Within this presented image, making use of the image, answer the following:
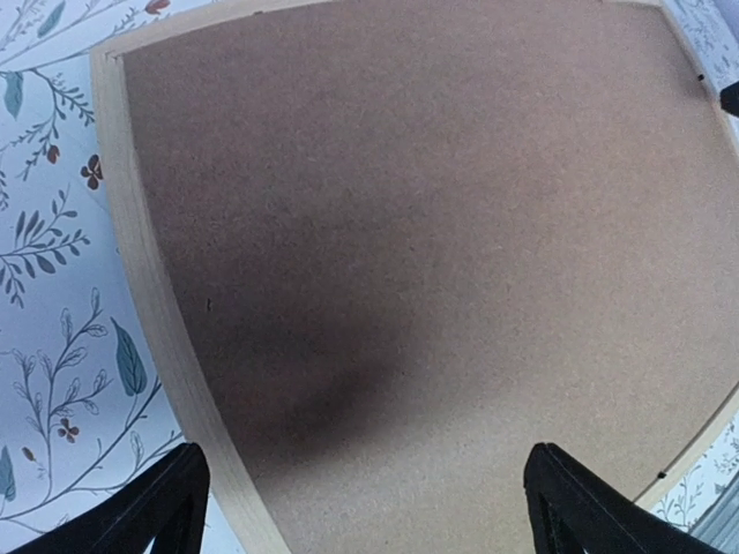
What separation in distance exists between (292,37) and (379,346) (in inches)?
5.75

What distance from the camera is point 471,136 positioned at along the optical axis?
0.557 feet

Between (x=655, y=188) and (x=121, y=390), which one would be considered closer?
(x=121, y=390)

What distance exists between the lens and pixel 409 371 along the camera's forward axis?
152mm

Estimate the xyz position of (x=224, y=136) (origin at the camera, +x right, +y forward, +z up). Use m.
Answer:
(-0.059, 0.152, 0.057)

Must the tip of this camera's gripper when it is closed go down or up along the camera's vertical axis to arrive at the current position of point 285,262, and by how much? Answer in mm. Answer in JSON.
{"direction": "up", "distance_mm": 55}

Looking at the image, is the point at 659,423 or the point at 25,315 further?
the point at 659,423

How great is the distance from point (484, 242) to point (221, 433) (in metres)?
0.134

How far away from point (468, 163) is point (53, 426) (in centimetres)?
23.2

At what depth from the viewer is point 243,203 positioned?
5.90 inches

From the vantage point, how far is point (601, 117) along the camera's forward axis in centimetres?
18.8

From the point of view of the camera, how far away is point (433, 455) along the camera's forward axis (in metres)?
0.149

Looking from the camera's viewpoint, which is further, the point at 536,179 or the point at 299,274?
the point at 536,179

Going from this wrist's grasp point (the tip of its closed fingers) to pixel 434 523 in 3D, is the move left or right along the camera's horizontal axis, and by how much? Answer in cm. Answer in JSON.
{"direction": "right", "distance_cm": 3.0}

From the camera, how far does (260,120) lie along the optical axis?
0.155 metres

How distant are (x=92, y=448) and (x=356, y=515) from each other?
0.407 ft

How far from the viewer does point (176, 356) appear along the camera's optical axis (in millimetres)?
137

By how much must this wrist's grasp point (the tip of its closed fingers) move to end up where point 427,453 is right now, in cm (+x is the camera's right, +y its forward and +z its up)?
(2.5, 5.6, -2.3)

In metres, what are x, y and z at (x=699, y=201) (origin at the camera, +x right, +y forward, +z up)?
(0.230, 0.202, 0.049)

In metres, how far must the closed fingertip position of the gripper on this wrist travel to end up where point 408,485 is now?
0.066

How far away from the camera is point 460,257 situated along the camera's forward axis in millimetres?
162

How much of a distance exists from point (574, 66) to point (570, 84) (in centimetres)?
1.7

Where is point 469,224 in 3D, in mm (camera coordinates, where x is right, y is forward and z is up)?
(44, 164, 20)

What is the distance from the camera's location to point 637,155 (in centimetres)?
19.1

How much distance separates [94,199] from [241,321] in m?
0.097
